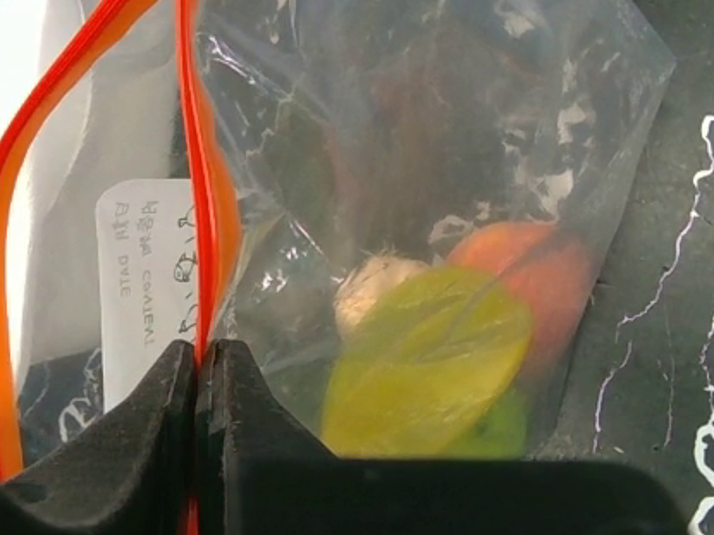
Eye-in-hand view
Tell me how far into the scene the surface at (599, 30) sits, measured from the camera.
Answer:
36.1 centimeters
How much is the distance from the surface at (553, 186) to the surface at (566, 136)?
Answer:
2.4 centimeters
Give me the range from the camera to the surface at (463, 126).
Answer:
36.5 centimeters
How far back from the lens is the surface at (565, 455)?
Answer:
36.5 centimeters
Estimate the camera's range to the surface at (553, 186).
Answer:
36.3 centimeters
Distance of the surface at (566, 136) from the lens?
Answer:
36.3 centimeters
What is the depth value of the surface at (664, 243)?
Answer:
35.3 centimeters
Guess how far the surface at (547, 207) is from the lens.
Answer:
36.2 centimeters
